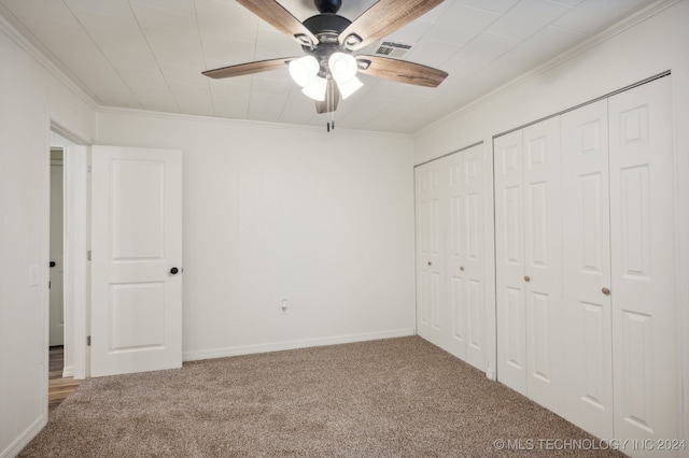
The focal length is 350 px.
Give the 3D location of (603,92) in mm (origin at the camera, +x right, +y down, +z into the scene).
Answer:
(1579, -831, 2111)

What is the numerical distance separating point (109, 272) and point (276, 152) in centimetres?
199

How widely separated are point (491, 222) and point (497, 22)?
1608mm

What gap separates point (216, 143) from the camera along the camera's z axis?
3.65m

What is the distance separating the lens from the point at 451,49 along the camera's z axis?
227 cm

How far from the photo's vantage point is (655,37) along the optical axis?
73.0 inches

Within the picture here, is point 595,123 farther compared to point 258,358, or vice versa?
point 258,358

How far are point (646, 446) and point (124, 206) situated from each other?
4173 millimetres

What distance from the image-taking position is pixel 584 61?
223cm

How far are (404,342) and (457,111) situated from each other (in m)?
2.57

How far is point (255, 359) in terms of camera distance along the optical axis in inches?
138

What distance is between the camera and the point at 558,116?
242 centimetres

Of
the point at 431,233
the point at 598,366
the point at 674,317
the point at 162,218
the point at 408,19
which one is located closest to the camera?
the point at 408,19

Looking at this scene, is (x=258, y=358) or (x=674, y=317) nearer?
(x=674, y=317)

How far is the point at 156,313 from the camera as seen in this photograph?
3281 mm

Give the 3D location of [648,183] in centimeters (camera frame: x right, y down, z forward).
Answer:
(166, -25, 189)

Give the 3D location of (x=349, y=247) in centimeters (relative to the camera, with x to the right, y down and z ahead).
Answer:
(6, 22, 408)

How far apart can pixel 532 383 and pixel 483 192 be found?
1589 mm

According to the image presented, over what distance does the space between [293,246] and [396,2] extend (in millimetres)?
2892

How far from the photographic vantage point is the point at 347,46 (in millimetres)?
1646

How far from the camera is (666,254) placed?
1811 millimetres

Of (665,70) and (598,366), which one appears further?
(598,366)

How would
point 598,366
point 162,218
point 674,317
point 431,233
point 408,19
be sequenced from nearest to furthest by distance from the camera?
point 408,19, point 674,317, point 598,366, point 162,218, point 431,233
